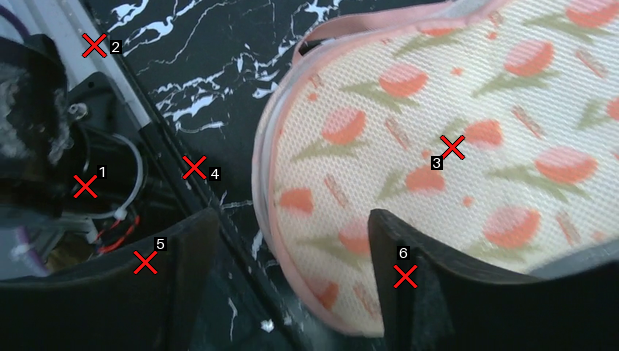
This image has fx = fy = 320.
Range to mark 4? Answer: 0.25 m
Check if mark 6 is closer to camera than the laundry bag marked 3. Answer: yes
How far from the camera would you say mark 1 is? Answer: 0.19 m
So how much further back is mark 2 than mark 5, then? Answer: 0.21 m
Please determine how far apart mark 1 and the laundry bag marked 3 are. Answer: 0.23 m
